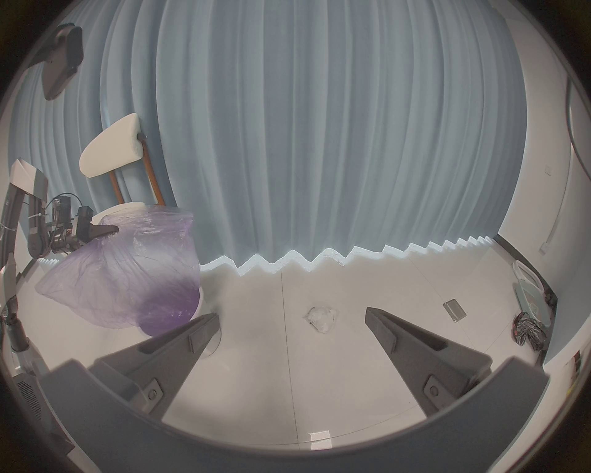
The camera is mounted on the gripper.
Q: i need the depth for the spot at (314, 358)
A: The camera is 45.7 centimeters from the spot at (314, 358).
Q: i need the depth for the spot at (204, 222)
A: The camera is 70.7 centimeters from the spot at (204, 222).
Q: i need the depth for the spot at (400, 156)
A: The camera is 57.9 centimeters from the spot at (400, 156).
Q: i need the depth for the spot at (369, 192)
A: The camera is 67.1 centimeters from the spot at (369, 192).
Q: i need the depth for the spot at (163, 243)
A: The camera is 32.3 centimeters from the spot at (163, 243).
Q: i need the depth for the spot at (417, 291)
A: The camera is 64.1 centimeters from the spot at (417, 291).
